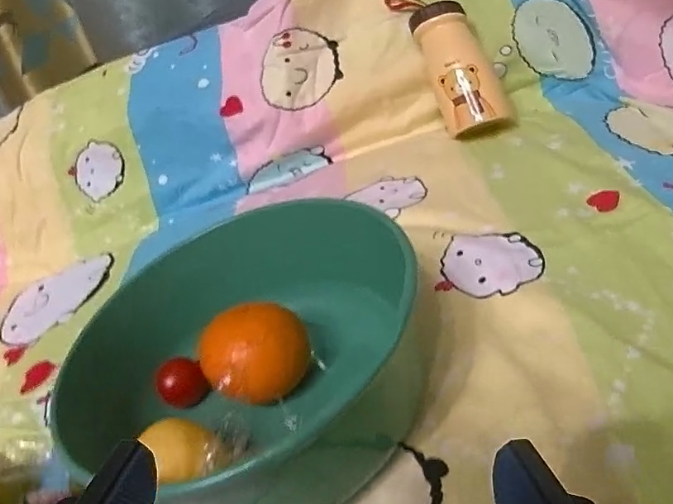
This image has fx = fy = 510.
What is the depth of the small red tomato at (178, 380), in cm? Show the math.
Real size ≈ 3.3 cm
Edge pixels: (168, 359), (192, 406)
Size in the image = sqrt((192 - 168)^2 + (406 - 359)^2) = 53 px
Depth = focal length * real size / size in the image = 510 * 3.3 / 53 = 31.8 cm
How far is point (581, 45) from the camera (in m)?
0.49
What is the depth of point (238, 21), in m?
0.54
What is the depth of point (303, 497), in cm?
19.6
